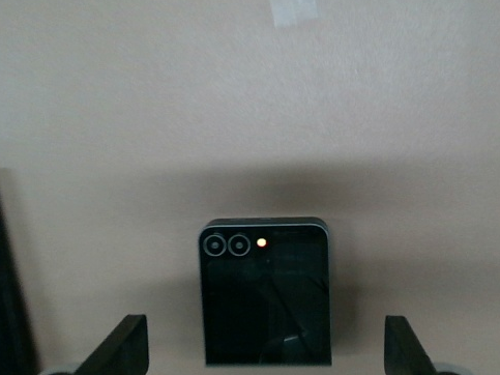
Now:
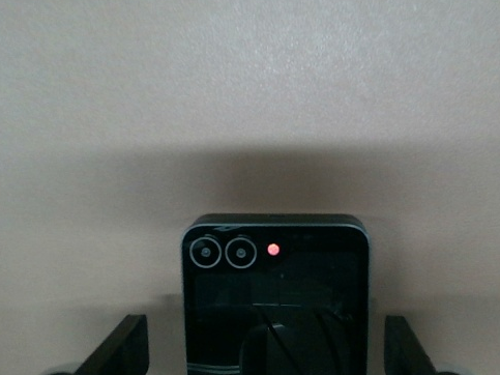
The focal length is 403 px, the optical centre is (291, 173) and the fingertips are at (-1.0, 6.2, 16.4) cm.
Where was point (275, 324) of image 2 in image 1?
[265, 292]
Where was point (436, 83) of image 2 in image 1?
[373, 123]
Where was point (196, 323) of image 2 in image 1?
[209, 296]
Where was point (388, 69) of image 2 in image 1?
[339, 115]
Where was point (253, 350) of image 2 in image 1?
[251, 314]
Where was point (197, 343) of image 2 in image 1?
[210, 310]
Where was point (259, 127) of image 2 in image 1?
[250, 156]
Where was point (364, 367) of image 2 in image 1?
[328, 326]
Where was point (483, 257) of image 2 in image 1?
[416, 247]
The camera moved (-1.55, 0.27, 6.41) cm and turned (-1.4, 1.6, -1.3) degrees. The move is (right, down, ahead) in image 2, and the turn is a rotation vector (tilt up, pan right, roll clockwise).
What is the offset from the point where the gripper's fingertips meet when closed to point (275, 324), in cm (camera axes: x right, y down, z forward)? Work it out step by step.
Match in image 1: (265, 292)
Lens distortion: small
Corrected for the turn = (265, 292) rotated by (1.4, -1.6, 1.3) degrees = (251, 281)
Disparity in y = 281 - 324 = -43 px
Pixels from centre = 281 - 173 = 108 px
Depth = (focal length × move down - pixels from centre × move ahead) / disparity = (403 × 0.27 - 108 × 6.41) / (-43) = (108.81 - 692.28) / (-43) = -583.47 / (-43) = 13.6 cm
Right of the camera = (x - centre x) × depth / focal length = (275 - 291) × 13.6 / 403 = -0.5 cm
Down from the camera = (y - centre y) × depth / focal length = (324 - 173) × 13.6 / 403 = 5.1 cm
Offset = (right, down, depth) - fingertips = (-0.5, 5.1, 13.6) - (-1.0, 6.2, 16.4) = (0.5, -1.1, -2.8) cm
If I closed now, would that point be between the fingertips? maybe
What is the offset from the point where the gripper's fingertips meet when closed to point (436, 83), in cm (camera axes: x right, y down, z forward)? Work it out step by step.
Match in image 1: (373, 123)
Lens distortion: small
Corrected for the turn = (373, 123) rotated by (1.4, -1.6, 1.3) degrees = (363, 115)
Disparity in x = 363 - 436 = -73 px
Pixels from centre = 363 - 291 = 72 px
Depth = (focal length × move right - pixels from centre × move ahead) / disparity = (403 × (-1.55) - 72 × 6.41) / (-73) = (-624.65 - 461.52) / (-73) = -1086.17 / (-73) = 14.9 cm
Right of the camera = (x - centre x) × depth / focal length = (436 - 291) × 14.9 / 403 = 5.4 cm
Down from the camera = (y - centre y) × depth / focal length = (83 - 173) × 14.9 / 403 = -3.3 cm
Offset = (right, down, depth) - fingertips = (5.4, -3.3, 14.9) - (-1.0, 6.2, 16.4) = (6.4, -9.5, -1.5) cm
If I closed now, would that point be between the fingertips? no
